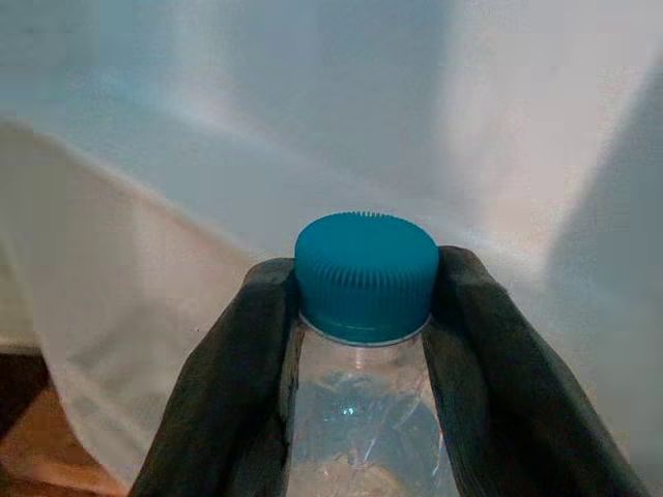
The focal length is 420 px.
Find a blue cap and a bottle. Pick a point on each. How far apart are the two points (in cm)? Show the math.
Blue cap: at (365, 266), depth ≈ 7.7 cm
Bottle: at (385, 285), depth ≈ 7.5 cm
Offset in the image plane ≈ 0.5 cm
Depth offset = 7.7 − 7.5 = 0.2 cm
Total distance = √(offset in the image plane² + depth offset²) = √(0.5² + 0.2²) = 0.5 cm
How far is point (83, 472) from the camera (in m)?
0.51
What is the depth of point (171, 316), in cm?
37.4
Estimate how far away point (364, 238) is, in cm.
8.6
